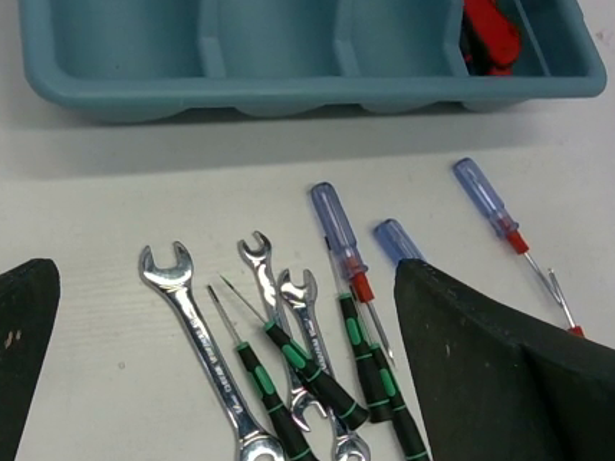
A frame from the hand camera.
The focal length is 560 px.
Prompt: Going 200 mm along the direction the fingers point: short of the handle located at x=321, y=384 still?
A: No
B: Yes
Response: A

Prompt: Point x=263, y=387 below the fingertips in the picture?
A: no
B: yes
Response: B

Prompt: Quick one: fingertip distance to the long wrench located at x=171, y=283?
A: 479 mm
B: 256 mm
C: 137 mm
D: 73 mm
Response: B

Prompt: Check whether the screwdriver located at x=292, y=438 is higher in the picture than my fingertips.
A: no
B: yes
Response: A

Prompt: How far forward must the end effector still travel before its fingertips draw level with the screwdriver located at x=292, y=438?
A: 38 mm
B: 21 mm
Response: A

